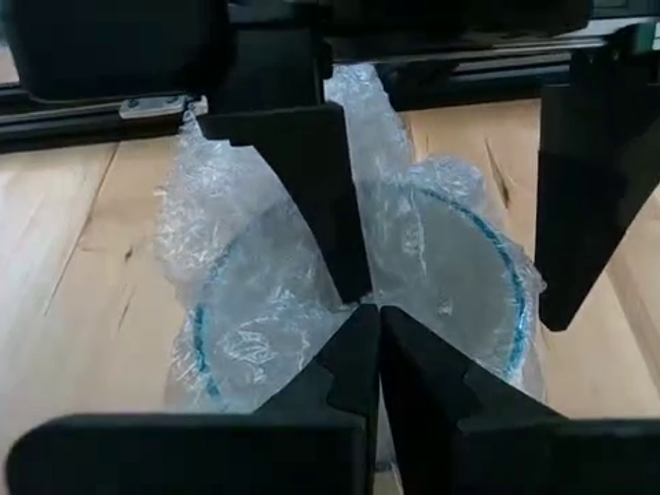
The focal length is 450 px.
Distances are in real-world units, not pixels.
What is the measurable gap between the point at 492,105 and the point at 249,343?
0.279m

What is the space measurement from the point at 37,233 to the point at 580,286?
1.042ft

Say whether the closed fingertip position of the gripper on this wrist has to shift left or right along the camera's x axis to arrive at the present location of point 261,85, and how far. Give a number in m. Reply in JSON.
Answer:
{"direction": "left", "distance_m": 0.029}

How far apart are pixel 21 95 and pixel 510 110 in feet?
1.323

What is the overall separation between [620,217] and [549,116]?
4.0cm

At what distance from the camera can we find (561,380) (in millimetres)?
196

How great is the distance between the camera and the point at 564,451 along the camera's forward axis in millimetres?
35

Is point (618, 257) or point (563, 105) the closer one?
point (563, 105)

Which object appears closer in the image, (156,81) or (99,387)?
(156,81)

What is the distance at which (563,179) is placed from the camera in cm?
13.8

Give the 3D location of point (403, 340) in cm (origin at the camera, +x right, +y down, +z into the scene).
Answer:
(1.4, 1.7, 8.3)

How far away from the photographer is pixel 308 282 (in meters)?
0.131

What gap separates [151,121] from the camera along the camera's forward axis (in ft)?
1.134

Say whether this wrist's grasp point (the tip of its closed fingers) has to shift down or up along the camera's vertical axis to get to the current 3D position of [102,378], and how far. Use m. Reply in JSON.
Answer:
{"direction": "down", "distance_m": 0.046}

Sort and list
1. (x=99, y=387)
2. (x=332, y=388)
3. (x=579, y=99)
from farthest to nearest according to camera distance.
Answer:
(x=99, y=387) → (x=579, y=99) → (x=332, y=388)

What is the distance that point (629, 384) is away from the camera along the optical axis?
0.627 feet

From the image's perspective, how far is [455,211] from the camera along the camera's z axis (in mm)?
133

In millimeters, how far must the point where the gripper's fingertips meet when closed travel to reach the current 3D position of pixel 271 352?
32

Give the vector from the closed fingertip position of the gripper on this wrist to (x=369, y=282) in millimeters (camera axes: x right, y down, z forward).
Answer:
(-2, -9, 22)

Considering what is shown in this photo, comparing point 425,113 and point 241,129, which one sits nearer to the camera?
point 241,129

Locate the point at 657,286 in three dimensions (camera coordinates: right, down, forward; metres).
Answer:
(0.164, 0.020, 0.216)

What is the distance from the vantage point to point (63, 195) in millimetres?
320

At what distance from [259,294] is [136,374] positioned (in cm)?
13.2

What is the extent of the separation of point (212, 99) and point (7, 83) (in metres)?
0.414

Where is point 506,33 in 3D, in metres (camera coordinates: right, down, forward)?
(0.039, -0.047, 0.096)

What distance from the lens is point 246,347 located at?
12.2 centimetres

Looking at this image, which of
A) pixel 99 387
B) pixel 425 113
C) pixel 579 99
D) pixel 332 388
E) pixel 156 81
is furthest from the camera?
pixel 425 113
